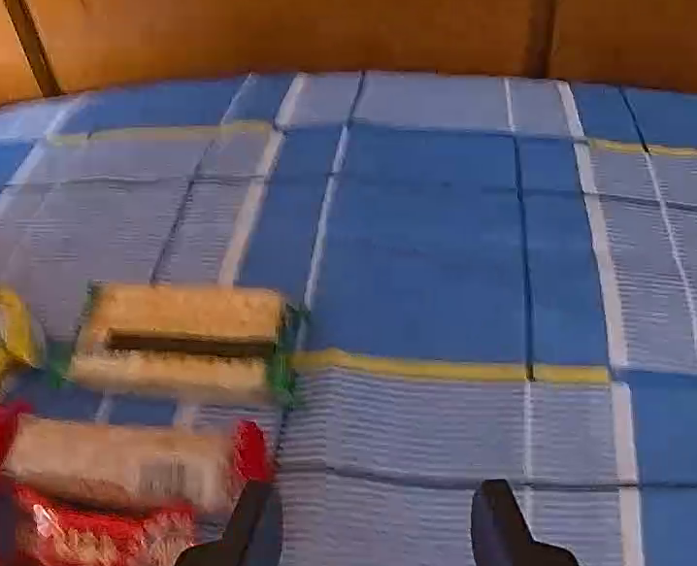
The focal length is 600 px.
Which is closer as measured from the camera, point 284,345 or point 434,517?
point 434,517

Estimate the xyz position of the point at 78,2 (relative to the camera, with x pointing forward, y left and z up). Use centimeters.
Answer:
(38.0, 20.3, 21.3)

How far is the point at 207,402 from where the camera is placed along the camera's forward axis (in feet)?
0.75

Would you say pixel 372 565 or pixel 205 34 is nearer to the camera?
pixel 372 565

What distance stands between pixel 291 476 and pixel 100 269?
0.497 feet

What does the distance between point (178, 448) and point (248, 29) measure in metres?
0.31

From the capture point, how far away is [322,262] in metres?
0.27

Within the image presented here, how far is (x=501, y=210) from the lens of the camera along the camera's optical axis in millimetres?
286

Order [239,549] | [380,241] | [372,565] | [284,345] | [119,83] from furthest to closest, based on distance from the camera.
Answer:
[119,83]
[380,241]
[284,345]
[372,565]
[239,549]

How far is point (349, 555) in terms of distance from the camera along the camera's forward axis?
0.607 feet

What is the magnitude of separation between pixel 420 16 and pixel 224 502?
0.33 m

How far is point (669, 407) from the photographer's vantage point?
0.685ft

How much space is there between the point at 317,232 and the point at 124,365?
0.11 meters

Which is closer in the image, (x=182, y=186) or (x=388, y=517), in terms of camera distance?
(x=388, y=517)

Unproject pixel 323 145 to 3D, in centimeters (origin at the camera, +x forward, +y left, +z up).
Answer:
(32.9, 1.4, 7.7)

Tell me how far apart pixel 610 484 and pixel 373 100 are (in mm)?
259

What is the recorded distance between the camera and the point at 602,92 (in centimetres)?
35.4

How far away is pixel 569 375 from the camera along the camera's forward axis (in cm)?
22.3

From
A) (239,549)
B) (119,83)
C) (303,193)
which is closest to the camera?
(239,549)

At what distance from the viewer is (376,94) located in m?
0.36

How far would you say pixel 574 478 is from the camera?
19.5 cm

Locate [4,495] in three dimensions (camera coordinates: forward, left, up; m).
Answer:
(0.189, 0.132, -0.077)

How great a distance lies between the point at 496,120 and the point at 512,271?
11.9cm
